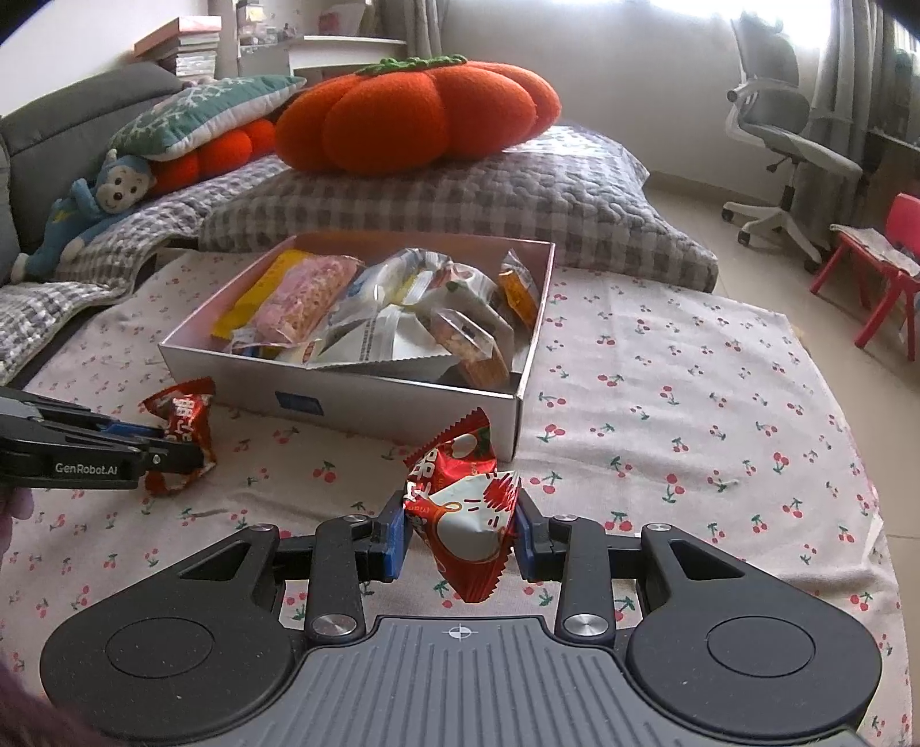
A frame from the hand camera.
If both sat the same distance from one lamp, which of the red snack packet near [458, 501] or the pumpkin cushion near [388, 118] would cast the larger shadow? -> The pumpkin cushion.
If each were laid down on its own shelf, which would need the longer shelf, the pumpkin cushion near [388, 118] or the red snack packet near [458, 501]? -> The pumpkin cushion.
